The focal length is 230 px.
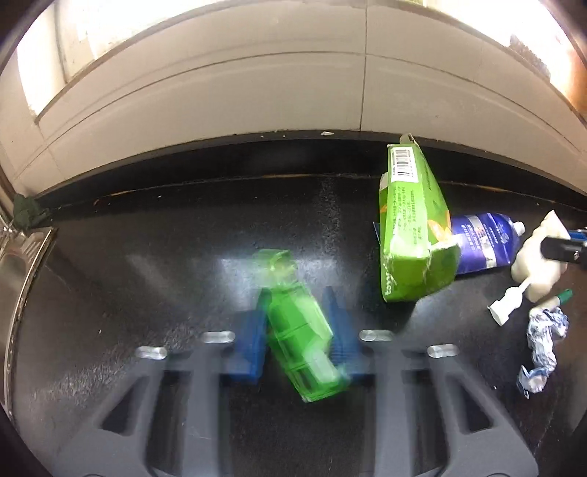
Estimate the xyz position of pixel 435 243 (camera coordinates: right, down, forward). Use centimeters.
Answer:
(6.3, 0.2, 8.7)

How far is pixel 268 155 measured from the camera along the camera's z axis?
0.20 metres

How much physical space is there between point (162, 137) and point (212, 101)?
0.233 feet

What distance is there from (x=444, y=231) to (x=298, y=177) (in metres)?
0.14

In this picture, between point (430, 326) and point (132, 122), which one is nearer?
point (430, 326)

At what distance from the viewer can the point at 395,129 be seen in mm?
181

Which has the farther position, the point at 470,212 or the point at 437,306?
the point at 470,212

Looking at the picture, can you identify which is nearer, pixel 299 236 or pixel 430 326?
pixel 430 326

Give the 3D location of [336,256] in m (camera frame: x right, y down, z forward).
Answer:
(0.028, 0.012, 0.152)

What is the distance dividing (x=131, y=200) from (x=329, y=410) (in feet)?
0.91

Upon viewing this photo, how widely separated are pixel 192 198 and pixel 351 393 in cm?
20.7

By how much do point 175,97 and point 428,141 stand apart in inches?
9.74

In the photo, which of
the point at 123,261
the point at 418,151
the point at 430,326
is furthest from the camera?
the point at 123,261

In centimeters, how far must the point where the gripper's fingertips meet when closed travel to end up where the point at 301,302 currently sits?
2.9

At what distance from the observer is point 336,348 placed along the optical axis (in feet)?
0.25

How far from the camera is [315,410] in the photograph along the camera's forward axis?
92 mm

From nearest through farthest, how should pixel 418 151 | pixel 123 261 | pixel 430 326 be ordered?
pixel 430 326 < pixel 418 151 < pixel 123 261

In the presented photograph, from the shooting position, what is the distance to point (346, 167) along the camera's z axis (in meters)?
0.20

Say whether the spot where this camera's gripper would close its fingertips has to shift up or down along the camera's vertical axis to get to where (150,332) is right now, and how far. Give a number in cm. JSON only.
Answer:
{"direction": "down", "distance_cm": 2.9}

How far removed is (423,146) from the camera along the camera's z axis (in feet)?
0.58

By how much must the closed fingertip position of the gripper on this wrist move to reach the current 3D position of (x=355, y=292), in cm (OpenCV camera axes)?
(3.8, -0.1, 0.4)

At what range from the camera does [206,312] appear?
5.13 inches

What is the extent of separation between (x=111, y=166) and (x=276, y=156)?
213mm

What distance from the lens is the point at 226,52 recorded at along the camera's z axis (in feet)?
0.43

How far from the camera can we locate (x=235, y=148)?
19.1cm

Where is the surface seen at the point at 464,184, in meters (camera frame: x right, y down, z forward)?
(0.191, -0.062, 0.197)

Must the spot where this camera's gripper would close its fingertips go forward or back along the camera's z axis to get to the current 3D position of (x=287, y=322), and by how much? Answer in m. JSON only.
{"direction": "back", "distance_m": 0.033}
